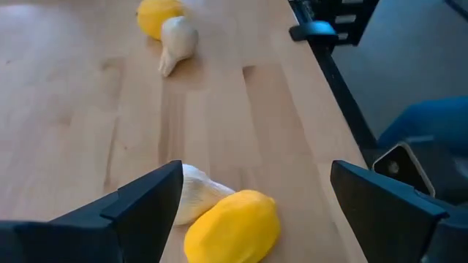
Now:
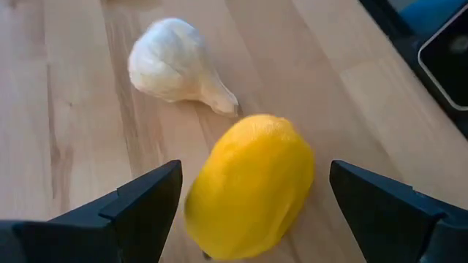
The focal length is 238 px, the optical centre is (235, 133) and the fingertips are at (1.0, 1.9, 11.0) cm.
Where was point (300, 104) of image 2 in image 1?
[284, 183]
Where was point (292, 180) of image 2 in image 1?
[257, 238]
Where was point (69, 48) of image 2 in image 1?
[134, 108]
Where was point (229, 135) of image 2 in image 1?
[224, 199]
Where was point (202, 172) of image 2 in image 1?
[202, 220]
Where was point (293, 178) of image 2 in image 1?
[258, 238]
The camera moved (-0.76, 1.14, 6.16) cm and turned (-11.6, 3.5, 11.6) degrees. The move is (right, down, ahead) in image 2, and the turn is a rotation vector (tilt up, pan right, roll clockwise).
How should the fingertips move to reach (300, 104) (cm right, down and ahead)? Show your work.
Match in image 1: (284, 183)
Lens distortion: small
With the camera's turn undone = (284, 183) rotated by (11.6, -3.5, -11.6) degrees = (272, 125)
Parallax in x = 272 - 300 = -28 px
Pixels from centre = 272 - 235 = 37 px
Depth = (focal length · move right - pixels from centre · move ahead) / parallax = (238 · (-0.76) - 37 · 6.16) / (-28) = (-180.88 - 227.92) / (-28) = -408.8 / (-28) = 14.6 cm
Right of the camera = (x - centre x) · depth / focal length = (300 - 235) · 14.6 / 238 = 4.0 cm
Down from the camera = (y - centre y) · depth / focal length = (104 - 133) · 14.6 / 238 = -1.8 cm
Offset = (right, down, depth) - fingertips = (4.0, -1.8, 14.6) - (1.0, 1.9, 11.0) = (3.0, -3.7, 3.6) cm
Would the fingertips close on that exact spot? no
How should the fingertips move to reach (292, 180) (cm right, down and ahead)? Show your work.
Match in image 1: (257, 238)
Lens distortion: small
With the camera's turn undone = (257, 238) rotated by (11.6, -3.5, -11.6) degrees = (256, 180)
Parallax in x = 256 - 292 = -36 px
Pixels from centre = 256 - 235 = 21 px
Depth = (focal length · move right - pixels from centre · move ahead) / parallax = (238 · (-0.76) - 21 · 6.16) / (-36) = (-180.88 - 129.36) / (-36) = -310.24 / (-36) = 8.6 cm
Right of the camera = (x - centre x) · depth / focal length = (292 - 235) · 8.6 / 238 = 2.1 cm
Down from the camera = (y - centre y) · depth / focal length = (180 - 133) · 8.6 / 238 = 1.7 cm
Offset = (right, down, depth) - fingertips = (2.1, 1.7, 8.6) - (1.0, 1.9, 11.0) = (1.1, -0.2, -2.4) cm
Would the fingertips close on that exact spot? maybe
